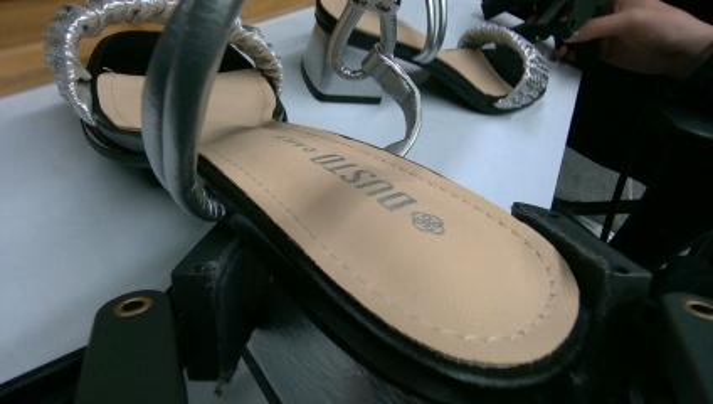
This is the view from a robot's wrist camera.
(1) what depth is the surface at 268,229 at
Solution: around 7.3 cm
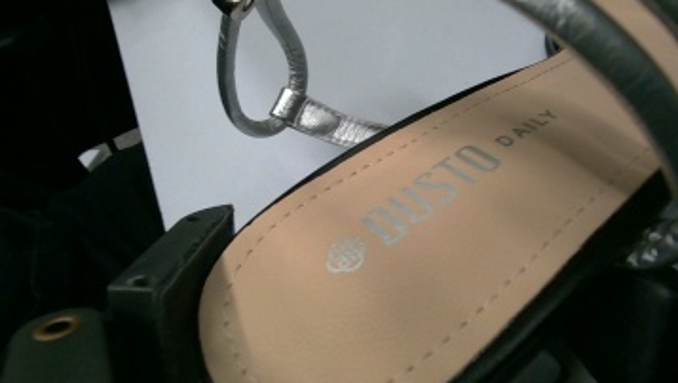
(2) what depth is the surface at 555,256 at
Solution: around 6.1 cm
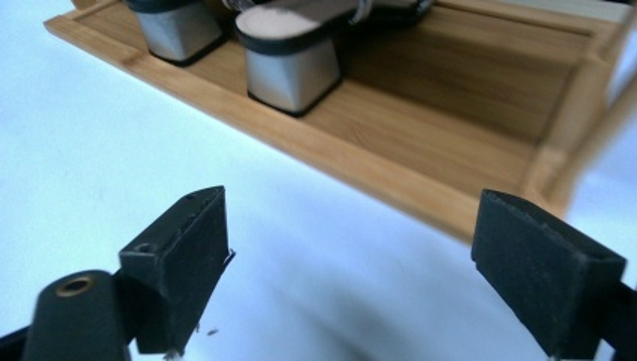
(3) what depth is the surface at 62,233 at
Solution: around 17.9 cm
